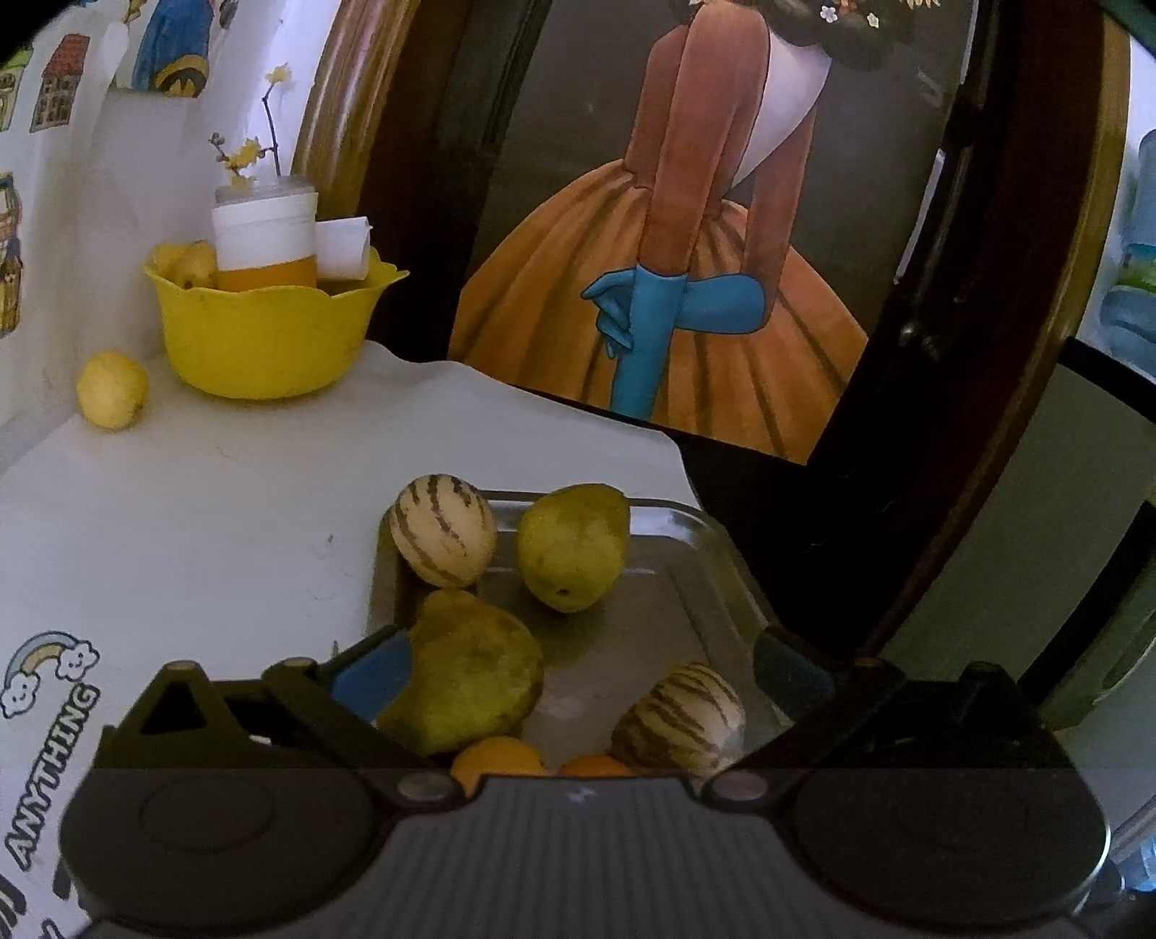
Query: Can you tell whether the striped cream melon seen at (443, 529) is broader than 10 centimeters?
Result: No.
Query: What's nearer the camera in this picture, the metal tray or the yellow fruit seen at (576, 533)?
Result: yellow fruit
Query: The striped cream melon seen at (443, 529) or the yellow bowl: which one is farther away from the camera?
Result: yellow bowl
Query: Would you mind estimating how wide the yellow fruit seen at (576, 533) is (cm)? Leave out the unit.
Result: 5.3
